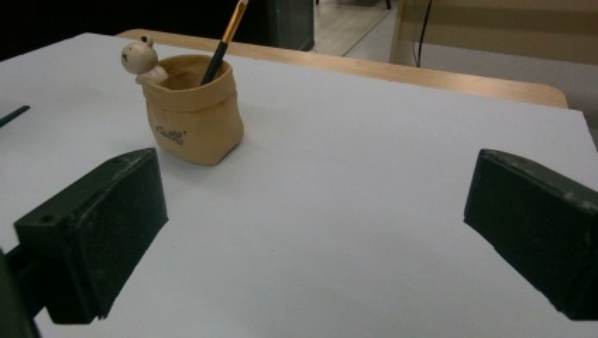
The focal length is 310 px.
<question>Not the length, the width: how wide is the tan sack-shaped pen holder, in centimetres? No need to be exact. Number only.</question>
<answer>8</answer>
